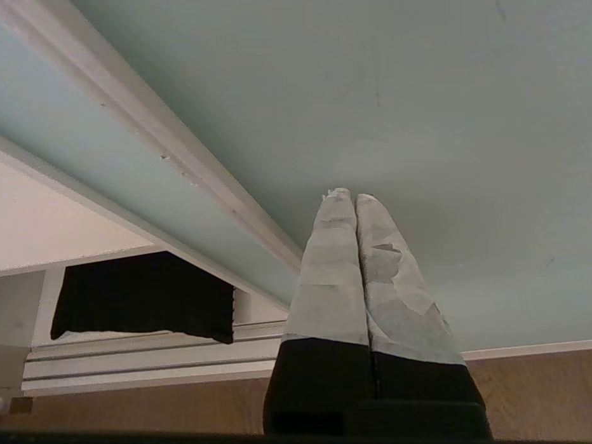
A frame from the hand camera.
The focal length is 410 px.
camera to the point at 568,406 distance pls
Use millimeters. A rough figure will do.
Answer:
roughly 710 millimetres
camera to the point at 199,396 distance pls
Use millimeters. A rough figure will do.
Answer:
roughly 884 millimetres
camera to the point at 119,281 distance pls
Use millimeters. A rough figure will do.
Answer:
roughly 858 millimetres
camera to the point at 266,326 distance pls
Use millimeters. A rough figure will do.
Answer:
roughly 828 millimetres
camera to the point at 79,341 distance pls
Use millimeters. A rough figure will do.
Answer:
roughly 917 millimetres
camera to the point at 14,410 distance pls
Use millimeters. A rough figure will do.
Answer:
roughly 942 millimetres
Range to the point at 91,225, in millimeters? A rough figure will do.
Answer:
roughly 433 millimetres
